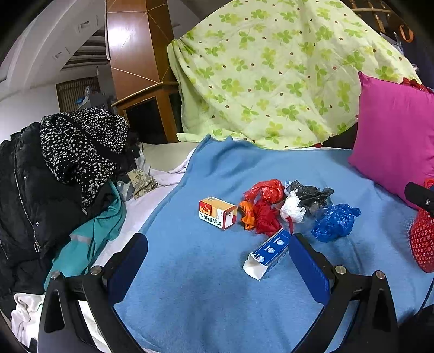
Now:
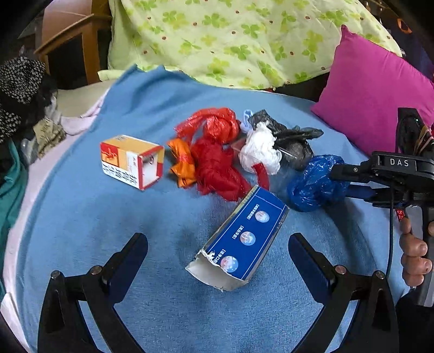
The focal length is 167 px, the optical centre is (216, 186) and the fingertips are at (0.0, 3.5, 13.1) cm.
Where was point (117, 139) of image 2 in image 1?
[209, 200]
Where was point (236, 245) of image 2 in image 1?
[265, 252]
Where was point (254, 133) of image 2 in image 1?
[287, 198]
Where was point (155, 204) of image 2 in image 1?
[230, 237]
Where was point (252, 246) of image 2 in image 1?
[272, 253]
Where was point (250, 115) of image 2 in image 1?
[288, 184]
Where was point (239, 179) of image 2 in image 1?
[279, 225]
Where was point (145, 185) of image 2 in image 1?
[225, 227]
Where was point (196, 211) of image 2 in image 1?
[253, 242]
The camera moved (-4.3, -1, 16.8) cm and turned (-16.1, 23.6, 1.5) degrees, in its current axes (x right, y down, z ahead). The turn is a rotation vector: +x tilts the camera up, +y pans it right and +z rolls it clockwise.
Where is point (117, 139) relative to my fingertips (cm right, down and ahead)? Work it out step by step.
Match in image 1: (209, 200)
Lens distortion: too large to triangulate
Depth ~ 19.4 cm
Right of the camera ~ -13.6 cm
Down from the camera ~ -6.4 cm
From the fingertips = (right, down, depth) - fingertips = (-13.6, -6.4, 19.4) - (0.0, 3.5, 13.1) = (-13.6, -9.9, 6.3) cm
Between the fingers? no
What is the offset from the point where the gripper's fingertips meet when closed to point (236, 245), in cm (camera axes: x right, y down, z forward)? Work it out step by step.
Match in image 1: (265, 252)
Lens distortion: too large to triangulate
Depth ~ 11.2 cm
Right of the camera ~ 1.4 cm
Down from the camera ~ 4.2 cm
From the fingertips = (right, down, depth) - fingertips = (1.4, 4.2, 11.2) - (0.0, 3.5, 13.1) = (1.4, 0.7, -1.9) cm
Between the fingers? yes
